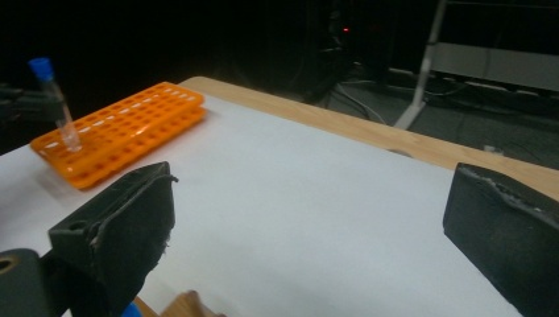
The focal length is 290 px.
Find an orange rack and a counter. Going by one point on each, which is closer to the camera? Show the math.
Orange rack: at (125, 135), depth: about 41.8 cm
Counter: at (297, 198), depth: about 36.5 cm
Comparison: 36.5 < 41.8
Closer: counter
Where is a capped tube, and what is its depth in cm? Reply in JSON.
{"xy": [59, 108], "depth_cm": 32.3}
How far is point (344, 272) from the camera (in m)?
0.283
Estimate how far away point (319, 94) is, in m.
1.852
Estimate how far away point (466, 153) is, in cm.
44.0
